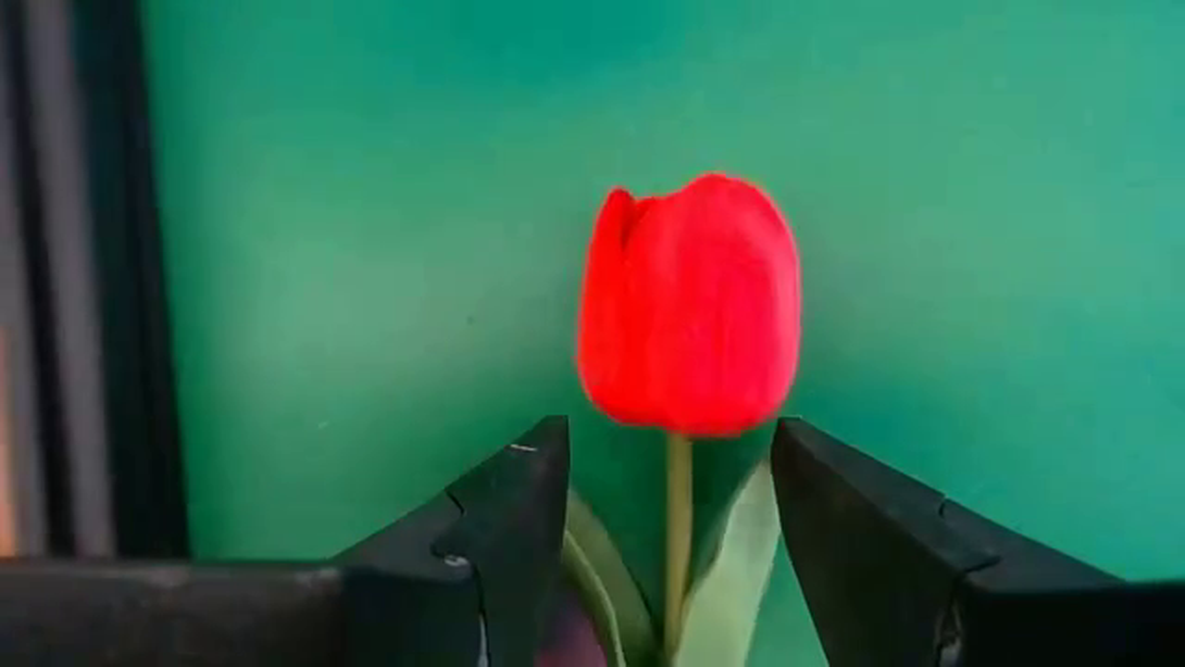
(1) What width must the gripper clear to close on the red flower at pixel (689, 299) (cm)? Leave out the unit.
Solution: 3.6
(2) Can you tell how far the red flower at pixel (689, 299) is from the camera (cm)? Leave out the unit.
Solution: 9.6
